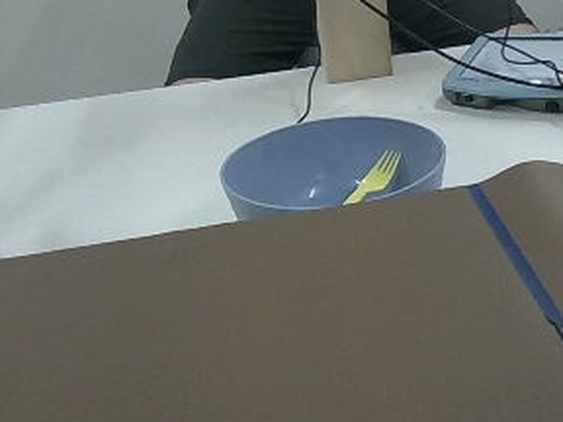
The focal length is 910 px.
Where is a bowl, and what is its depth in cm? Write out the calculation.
Pixel: (307, 165)
Opposite edges: (221, 179), (443, 144)
Apparent size = sqrt((443 - 221)^2 + (179 - 144)^2) = 225 px
Physical size: about 19.6 cm
Distance from the camera = focal length * physical size / apparent size = 910 * 19.6 / 225 = 79.3 cm
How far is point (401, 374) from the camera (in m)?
0.504
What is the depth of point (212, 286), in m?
0.604
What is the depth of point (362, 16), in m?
1.235
